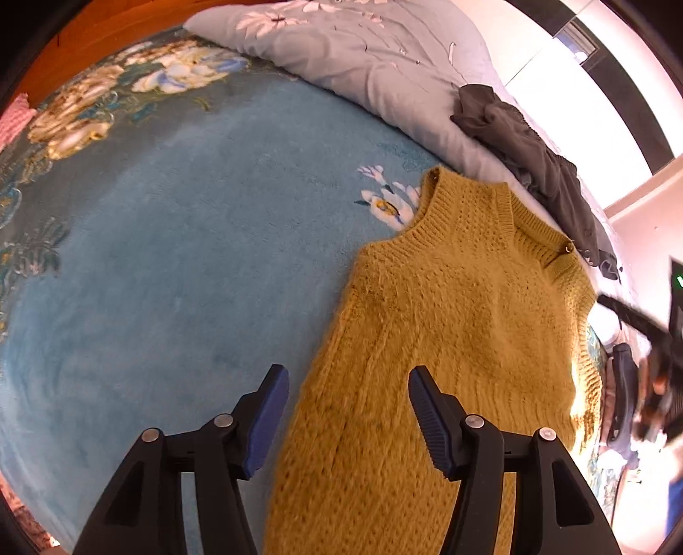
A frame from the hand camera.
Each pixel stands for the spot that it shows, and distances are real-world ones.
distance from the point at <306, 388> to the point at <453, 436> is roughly 10.2 centimeters
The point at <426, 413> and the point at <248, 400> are 6.5 centimeters apart.
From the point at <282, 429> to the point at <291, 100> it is 37.0 centimeters.
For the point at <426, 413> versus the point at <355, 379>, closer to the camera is the point at <426, 413>.
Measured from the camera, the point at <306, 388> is 15.0 centimeters away.
